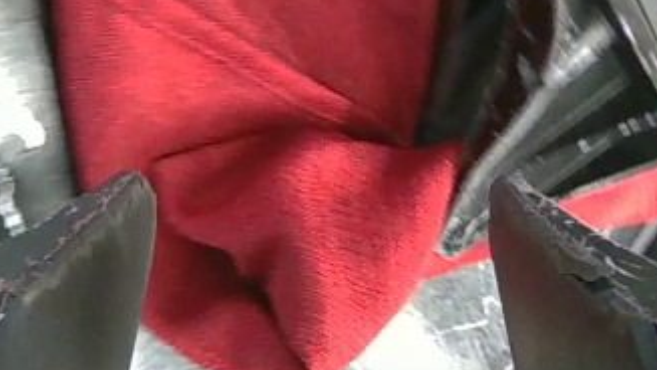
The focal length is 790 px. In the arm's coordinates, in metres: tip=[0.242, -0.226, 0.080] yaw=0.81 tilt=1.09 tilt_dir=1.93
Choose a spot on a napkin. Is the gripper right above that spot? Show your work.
Napkin: at (236, 272)
Where the gripper would land: (175, 182)
Error right in the picture ~ 0.012 m
Error up in the picture ~ -0.022 m
Picture right, in the arm's axes = (cos(yaw), sin(yaw)) = (cos(0.81), sin(0.81)) = (0.689, 0.724)
Picture up, in the arm's axes = (-sin(yaw), cos(yaw)) = (-0.724, 0.689)
Move = error right * picture right + error up * picture up = 0.012 * (0.689, 0.724) + (-0.022) * (-0.724, 0.689) = (0.024, -0.006) m
Target = tip + move = (0.242, -0.226) + (0.024, -0.006) = (0.266, -0.232) m
Length of the move = sqrt(0.024**2 + (-0.006)**2) = 0.025 m
Lined up (within 0.02 m)? 0.025 >= 0.02, so no
